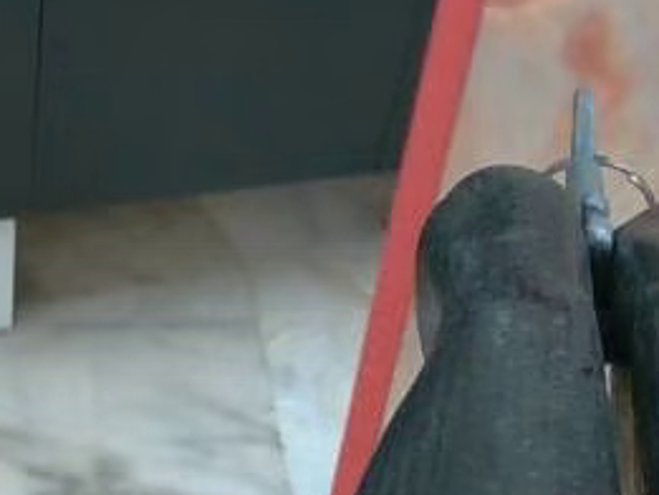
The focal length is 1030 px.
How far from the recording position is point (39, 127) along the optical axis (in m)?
0.955

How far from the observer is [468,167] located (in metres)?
0.283

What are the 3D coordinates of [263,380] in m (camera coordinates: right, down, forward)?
(-0.067, 0.144, 1.171)

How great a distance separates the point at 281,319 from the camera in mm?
1252

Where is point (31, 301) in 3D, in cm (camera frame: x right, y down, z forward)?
(-32.0, 5.7, 121.0)

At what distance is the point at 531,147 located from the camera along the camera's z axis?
0.958 ft

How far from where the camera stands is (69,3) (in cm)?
89.6

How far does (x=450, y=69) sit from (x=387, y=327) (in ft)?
0.310

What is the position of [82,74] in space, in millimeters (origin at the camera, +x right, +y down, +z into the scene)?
(-210, -152, 937)

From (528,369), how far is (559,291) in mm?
12

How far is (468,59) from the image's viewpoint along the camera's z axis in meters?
0.262

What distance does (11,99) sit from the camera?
92.8 centimetres

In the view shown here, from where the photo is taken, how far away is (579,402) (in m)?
0.064

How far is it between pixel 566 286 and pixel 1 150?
927 mm

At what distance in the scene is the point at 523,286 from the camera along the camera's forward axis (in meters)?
0.077
